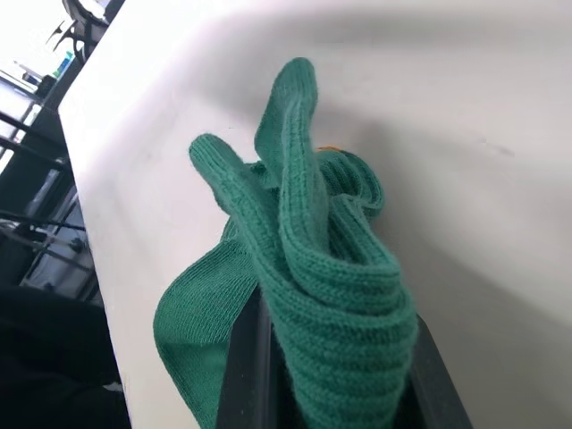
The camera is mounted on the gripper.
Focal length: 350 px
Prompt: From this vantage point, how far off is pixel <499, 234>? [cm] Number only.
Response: 8.9

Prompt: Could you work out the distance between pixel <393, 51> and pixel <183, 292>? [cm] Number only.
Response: 12.0

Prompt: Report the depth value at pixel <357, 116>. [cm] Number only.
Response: 13.6

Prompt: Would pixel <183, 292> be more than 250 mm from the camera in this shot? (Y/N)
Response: N

